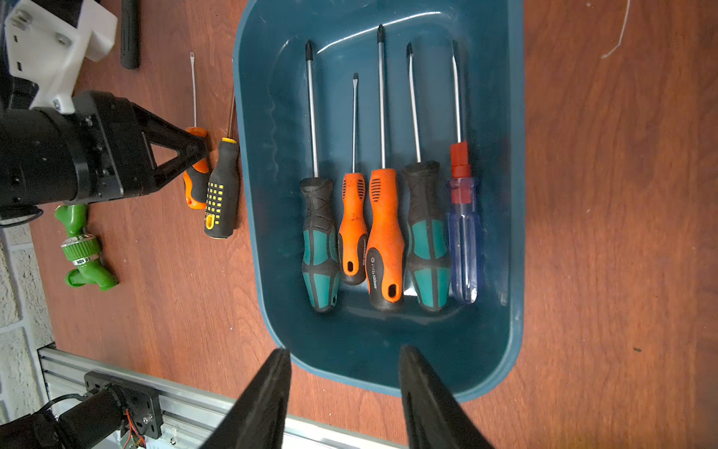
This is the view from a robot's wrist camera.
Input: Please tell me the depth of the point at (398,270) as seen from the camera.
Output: About 181 mm.
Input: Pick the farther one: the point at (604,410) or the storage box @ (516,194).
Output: I think the point at (604,410).
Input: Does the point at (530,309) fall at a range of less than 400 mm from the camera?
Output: yes
